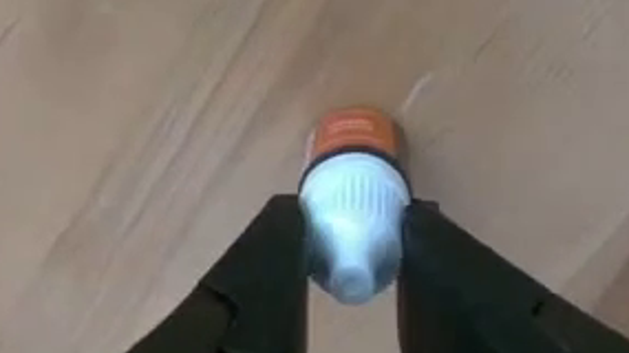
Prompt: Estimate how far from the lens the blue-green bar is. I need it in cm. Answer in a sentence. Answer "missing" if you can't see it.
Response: missing

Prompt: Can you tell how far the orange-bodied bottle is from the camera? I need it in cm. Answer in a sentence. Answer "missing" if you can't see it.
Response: The z-distance from the camera to the orange-bodied bottle is 11.0 centimetres.

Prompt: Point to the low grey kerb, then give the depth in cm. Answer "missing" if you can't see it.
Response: missing

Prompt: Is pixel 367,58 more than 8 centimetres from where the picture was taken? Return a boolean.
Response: True

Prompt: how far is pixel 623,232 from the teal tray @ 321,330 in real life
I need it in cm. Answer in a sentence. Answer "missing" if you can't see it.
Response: missing

